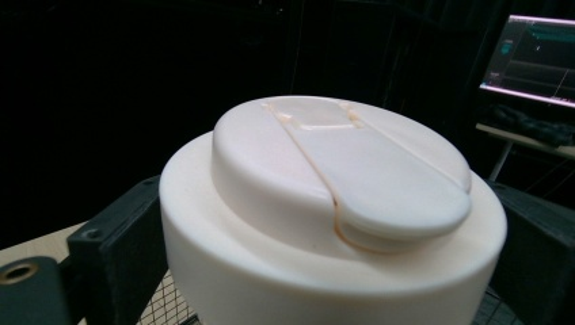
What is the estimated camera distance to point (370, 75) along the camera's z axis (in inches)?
56.78

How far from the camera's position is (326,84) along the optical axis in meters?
1.488

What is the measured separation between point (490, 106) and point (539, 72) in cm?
42.4

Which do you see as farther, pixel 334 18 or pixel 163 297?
pixel 334 18

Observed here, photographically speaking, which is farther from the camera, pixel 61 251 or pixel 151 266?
pixel 61 251

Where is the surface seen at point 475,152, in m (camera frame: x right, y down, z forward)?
(1.050, -0.056, 1.634)

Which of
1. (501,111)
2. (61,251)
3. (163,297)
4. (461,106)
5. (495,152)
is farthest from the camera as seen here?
(495,152)

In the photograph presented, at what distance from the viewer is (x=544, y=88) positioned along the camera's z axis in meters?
1.376

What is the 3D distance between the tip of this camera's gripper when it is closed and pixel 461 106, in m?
1.524

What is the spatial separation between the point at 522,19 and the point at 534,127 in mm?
602

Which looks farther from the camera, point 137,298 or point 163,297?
point 163,297

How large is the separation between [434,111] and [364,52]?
0.452 metres

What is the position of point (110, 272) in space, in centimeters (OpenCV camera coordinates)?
(-3.6, 2.3, 6.0)

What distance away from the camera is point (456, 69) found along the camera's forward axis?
4.316 feet

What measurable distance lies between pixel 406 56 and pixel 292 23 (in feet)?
2.014

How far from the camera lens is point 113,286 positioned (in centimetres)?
6.1

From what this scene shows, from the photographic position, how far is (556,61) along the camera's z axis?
1333mm

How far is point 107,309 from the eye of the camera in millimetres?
62

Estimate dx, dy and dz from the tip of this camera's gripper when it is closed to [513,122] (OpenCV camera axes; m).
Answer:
(0.891, -0.165, 1.051)

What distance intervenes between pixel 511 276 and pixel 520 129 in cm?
139.9

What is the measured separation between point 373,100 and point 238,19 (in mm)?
742

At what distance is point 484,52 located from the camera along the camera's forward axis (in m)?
1.321

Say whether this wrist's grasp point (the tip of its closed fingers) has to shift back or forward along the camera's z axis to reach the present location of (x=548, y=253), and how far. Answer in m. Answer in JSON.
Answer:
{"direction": "back", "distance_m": 0.049}

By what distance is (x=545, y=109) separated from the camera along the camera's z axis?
138.6cm

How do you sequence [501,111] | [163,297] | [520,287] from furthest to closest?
[501,111]
[163,297]
[520,287]

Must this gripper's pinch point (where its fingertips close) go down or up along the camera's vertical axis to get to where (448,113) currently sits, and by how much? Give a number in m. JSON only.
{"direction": "up", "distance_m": 0.238}

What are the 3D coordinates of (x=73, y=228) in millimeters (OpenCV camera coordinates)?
(-345, 107, 474)
